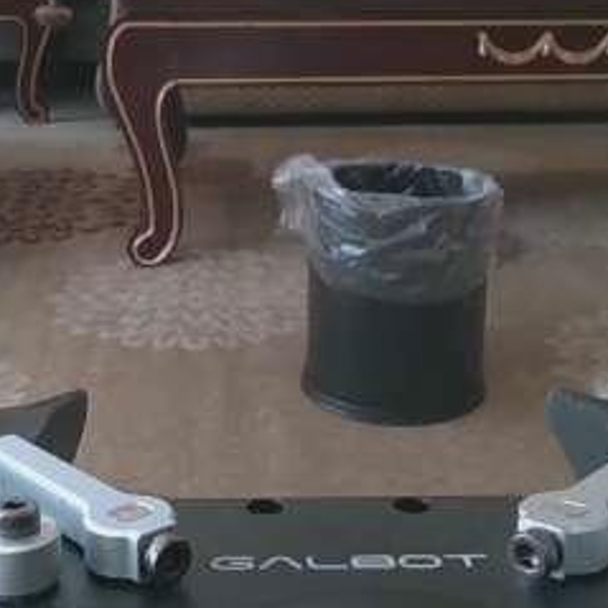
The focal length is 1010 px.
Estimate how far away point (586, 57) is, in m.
1.66
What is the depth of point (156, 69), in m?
1.61
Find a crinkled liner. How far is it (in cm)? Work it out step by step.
Position in the image: (403, 232)
Endpoints: (282, 224), (493, 238)
Apparent size = sqrt((493 - 282)^2 + (238 - 224)^2) = 211 px
Physical size ≈ 24.8 cm
Distance = focal length * physical size / apparent size = 1010 * 24.8 / 211 = 118.7 cm
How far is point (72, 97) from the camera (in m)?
3.36
